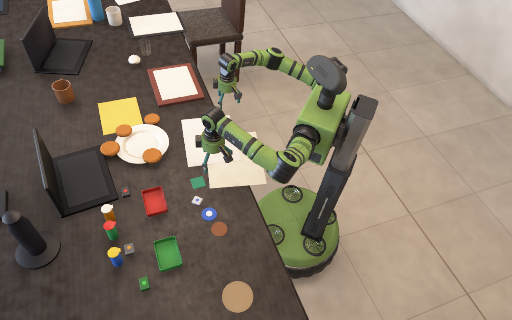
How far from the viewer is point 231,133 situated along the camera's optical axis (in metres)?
1.200

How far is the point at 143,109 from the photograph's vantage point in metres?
2.019

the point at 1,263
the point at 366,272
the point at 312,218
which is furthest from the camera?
the point at 366,272

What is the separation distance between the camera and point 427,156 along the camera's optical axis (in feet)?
9.968

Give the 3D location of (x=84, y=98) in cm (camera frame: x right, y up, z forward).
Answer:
(-92.9, 33.3, 203.0)

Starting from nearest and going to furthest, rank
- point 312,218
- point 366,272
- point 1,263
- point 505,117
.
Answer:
1. point 1,263
2. point 312,218
3. point 366,272
4. point 505,117

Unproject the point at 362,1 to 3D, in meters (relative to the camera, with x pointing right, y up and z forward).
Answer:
(1.299, 1.933, 4.573)

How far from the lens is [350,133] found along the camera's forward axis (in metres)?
1.546

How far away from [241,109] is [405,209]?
1.514 metres

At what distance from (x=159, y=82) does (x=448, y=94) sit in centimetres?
279.4

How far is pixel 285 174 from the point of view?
1.191 metres

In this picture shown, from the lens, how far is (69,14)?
97.41 inches

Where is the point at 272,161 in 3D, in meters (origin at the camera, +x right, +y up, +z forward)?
(0.052, -0.005, 1.183)

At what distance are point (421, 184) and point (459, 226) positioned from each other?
392 mm

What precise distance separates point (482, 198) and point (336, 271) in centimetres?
135.1

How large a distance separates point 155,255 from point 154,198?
272mm

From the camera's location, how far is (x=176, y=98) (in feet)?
6.772

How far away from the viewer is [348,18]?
14.074ft

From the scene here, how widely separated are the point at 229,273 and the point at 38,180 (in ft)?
3.149

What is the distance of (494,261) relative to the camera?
2.491 metres

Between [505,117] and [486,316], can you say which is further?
[505,117]

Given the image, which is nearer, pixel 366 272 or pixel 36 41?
pixel 36 41

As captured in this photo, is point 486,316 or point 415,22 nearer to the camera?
point 486,316
